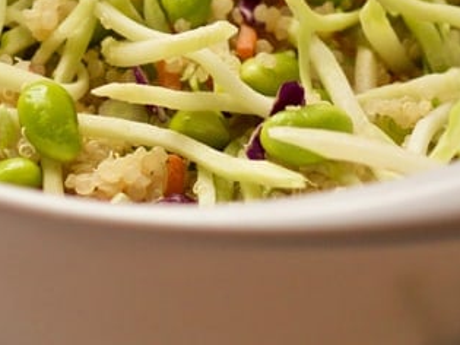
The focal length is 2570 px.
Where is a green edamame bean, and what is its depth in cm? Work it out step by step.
Location: (303, 122)
Opposite edges: (266, 149), (343, 111)
Size in pixels = √((343 - 266)² + (149 - 111)²) = 86 px
Real size ≈ 1.6 cm
Distance = focal length × real size / size in pixels = 2570 × 1.6 / 86 = 47.8 cm
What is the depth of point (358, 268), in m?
0.393
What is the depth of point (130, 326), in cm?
40.3
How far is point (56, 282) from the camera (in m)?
0.400
